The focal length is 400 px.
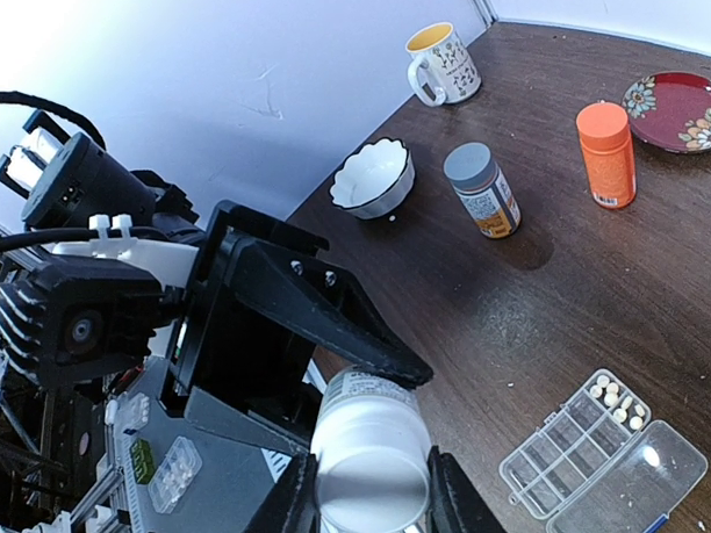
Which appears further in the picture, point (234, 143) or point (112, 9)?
point (234, 143)

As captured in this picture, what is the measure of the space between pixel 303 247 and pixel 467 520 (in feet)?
0.471

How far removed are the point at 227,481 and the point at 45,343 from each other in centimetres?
48.6

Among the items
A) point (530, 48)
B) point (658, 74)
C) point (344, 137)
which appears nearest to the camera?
point (658, 74)

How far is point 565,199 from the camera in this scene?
15.88 inches

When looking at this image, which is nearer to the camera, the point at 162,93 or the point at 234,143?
the point at 162,93

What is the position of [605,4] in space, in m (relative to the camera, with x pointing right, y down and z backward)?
(0.419, -0.443, -0.466)

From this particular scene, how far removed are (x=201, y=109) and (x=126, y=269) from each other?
607 mm

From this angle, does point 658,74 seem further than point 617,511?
Yes

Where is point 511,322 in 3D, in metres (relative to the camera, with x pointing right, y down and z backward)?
(0.157, 0.057, -0.373)

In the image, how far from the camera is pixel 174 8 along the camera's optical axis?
0.506m

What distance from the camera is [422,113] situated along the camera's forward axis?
65.8 cm

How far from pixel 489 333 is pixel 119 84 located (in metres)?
0.666

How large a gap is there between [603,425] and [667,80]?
0.443 meters

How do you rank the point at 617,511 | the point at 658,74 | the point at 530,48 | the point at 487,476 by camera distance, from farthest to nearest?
the point at 530,48, the point at 658,74, the point at 487,476, the point at 617,511

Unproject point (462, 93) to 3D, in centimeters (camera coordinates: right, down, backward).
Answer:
(17.6, -28.6, -59.2)

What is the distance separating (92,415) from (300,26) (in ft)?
11.595

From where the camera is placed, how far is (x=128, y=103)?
55.3 centimetres

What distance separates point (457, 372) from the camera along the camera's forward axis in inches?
14.95

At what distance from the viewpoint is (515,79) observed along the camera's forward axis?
1.845ft

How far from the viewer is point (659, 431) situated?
9.16 inches

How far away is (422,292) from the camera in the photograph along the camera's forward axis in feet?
1.507

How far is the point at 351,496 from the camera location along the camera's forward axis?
8.1 centimetres
